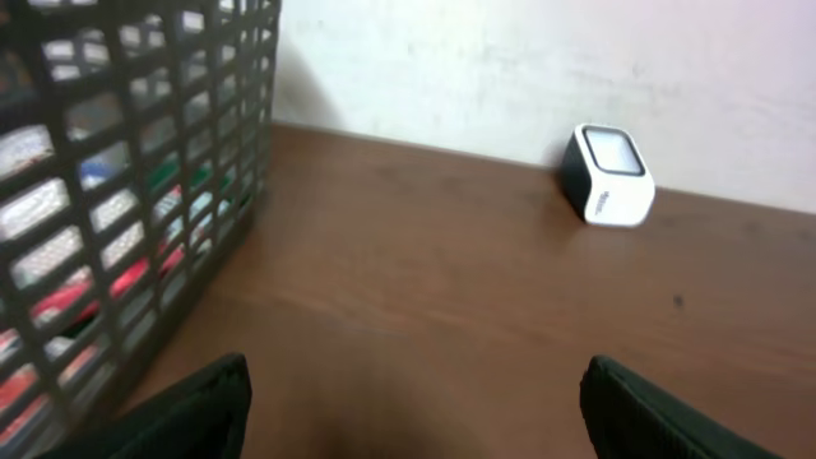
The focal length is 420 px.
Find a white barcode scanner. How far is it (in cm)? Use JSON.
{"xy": [607, 184], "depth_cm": 49.5}
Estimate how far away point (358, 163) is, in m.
0.558
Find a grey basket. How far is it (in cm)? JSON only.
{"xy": [137, 78], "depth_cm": 18.0}
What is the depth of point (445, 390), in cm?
30.5
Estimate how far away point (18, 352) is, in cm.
15.9
